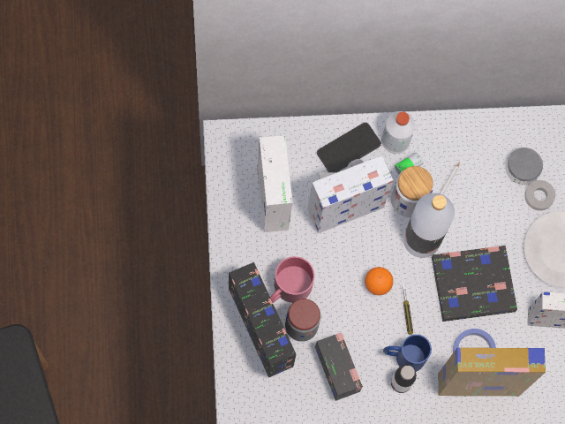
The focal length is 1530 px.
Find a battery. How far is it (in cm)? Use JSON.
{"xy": [409, 162], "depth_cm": 361.4}
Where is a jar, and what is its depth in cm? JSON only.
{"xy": [410, 189], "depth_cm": 347.9}
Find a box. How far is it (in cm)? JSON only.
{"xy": [491, 371], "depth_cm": 320.3}
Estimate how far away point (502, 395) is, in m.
3.484
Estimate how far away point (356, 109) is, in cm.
417.6
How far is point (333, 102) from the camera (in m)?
4.119
